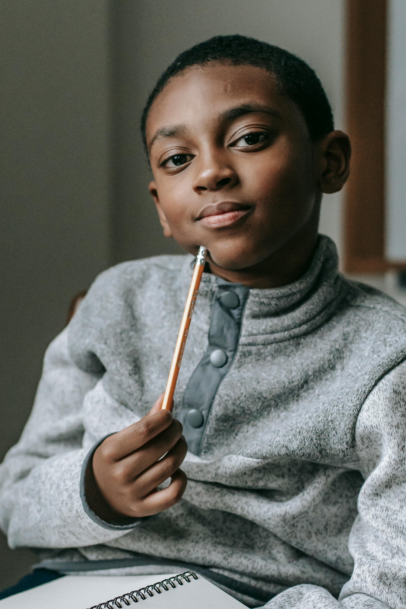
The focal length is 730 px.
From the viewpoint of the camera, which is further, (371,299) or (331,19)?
(331,19)

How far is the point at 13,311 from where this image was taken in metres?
1.19

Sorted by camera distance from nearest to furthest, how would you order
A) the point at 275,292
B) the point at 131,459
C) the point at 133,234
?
the point at 131,459 → the point at 275,292 → the point at 133,234

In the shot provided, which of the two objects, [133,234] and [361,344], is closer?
[361,344]

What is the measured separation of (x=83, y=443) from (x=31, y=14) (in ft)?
2.40

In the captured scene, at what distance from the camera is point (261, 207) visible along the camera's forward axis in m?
0.64

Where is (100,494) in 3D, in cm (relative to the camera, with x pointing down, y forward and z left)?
(17, 64, 9)

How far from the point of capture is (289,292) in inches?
27.6

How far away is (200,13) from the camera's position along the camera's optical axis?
1320 mm

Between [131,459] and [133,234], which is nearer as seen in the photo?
[131,459]

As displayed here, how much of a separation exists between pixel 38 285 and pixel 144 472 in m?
0.67

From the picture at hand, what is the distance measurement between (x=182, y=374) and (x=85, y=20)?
730 millimetres

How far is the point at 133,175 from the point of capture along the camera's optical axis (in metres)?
1.31

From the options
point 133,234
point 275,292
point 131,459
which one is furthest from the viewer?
point 133,234

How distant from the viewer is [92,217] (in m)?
1.23

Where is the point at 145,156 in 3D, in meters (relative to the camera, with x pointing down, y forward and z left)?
(-0.26, 1.30, 0.10)

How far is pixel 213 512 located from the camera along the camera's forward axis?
2.32ft

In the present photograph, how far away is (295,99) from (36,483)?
0.45m

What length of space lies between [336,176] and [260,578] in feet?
1.30

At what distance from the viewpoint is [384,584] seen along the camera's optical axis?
57 centimetres

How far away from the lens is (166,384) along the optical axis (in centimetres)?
71

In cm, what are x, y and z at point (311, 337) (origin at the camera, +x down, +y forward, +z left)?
(3, 71, -10)

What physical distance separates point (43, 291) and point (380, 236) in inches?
25.5
